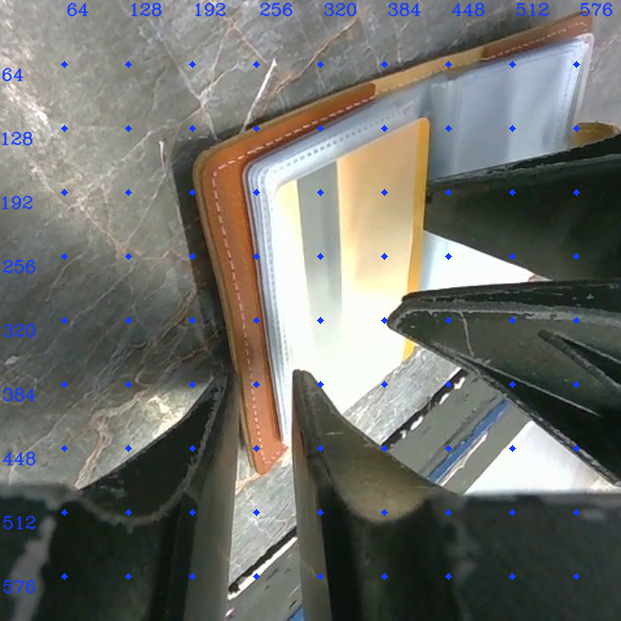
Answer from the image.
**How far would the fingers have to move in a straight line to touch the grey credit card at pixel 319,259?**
3.6 centimeters

